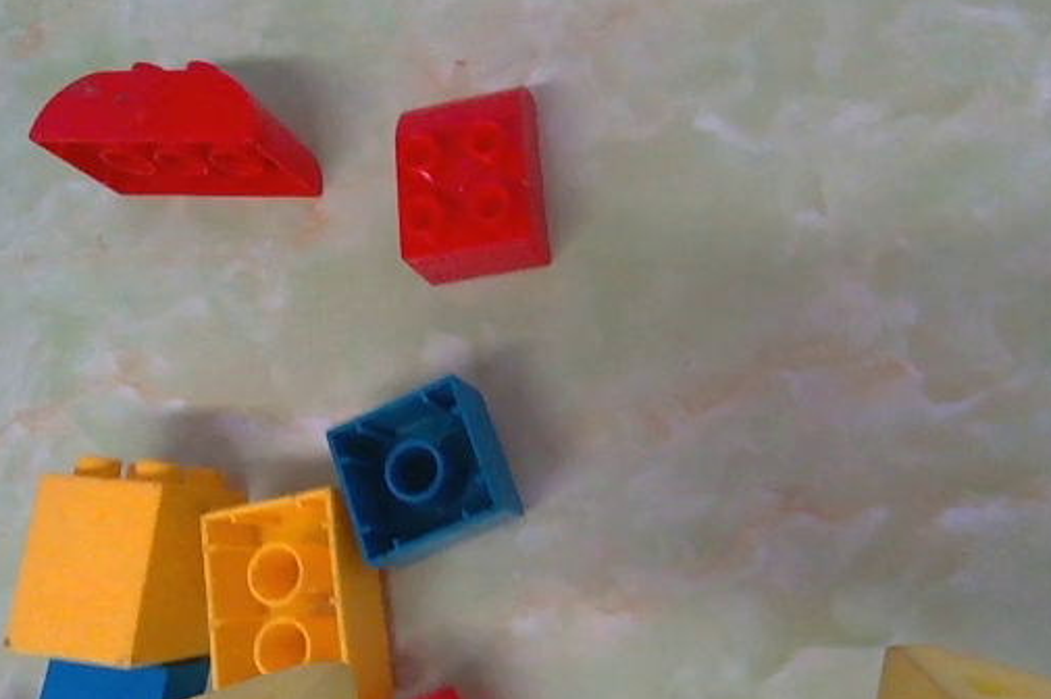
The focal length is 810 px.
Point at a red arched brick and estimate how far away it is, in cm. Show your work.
Pixel: (171, 130)
Edges: (32, 128), (288, 128)
Apparent span = 288 - 32 = 256 px
Actual span ≈ 6.4 cm
Depth = focal length * actual span / apparent span = 810 * 6.4 / 256 = 20.2 cm
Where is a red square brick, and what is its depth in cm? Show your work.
Pixel: (473, 186)
Edges: (461, 101), (478, 277)
Apparent span = sqrt((478 - 461)^2 + (277 - 101)^2) = 177 px
Actual span ≈ 4.3 cm
Depth = focal length * actual span / apparent span = 810 * 4.3 / 177 = 19.7 cm
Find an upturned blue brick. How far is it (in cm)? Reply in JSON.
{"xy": [423, 471], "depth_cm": 17.9}
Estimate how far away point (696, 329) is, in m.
0.19
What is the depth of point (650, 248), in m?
0.20
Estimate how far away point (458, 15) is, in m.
0.22
